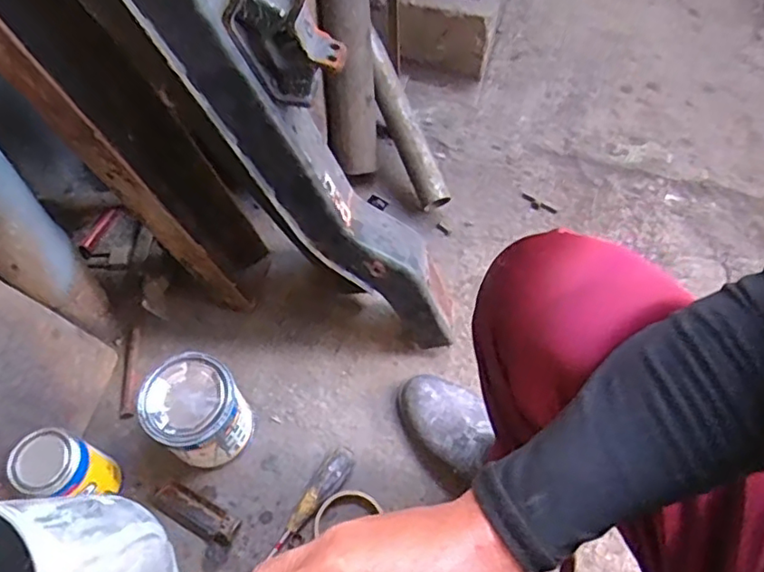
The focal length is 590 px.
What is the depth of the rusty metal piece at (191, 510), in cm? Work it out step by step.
Endpoints: (157, 490), (233, 537)
Real span ≈ 10.8 cm
Span in the image = sqrt((233 - 157)^2 + (537 - 490)^2) = 89 px
Depth = focal length * real span / span in the image = 590 * 10.8 / 89 = 71.6 cm
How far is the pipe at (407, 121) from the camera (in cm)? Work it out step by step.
Endpoints: (371, 30), (446, 203)
Real span ≈ 29.6 cm
Span in the image = sqrt((446 - 371)^2 + (203 - 30)^2) = 189 px
Depth = focal length * real span / span in the image = 590 * 29.6 / 189 = 92.4 cm
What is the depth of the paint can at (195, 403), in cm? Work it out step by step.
Endpoints: (150, 374), (245, 446)
Real span ≈ 14.4 cm
Span in the image = sqrt((245 - 150)^2 + (446 - 374)^2) = 119 px
Depth = focal length * real span / span in the image = 590 * 14.4 / 119 = 71.4 cm
